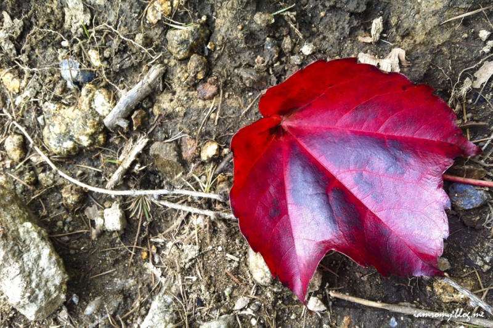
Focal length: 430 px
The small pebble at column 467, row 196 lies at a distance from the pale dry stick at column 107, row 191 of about 154 mm.
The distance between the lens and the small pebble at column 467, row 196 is 172 mm.
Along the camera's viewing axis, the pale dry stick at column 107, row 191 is 195 mm out.
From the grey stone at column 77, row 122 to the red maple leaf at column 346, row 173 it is 123 mm.
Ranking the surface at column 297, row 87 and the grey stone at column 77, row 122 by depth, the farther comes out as the grey stone at column 77, row 122.
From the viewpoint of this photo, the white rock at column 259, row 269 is 179 mm away.
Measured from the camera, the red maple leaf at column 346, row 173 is 157 mm away.
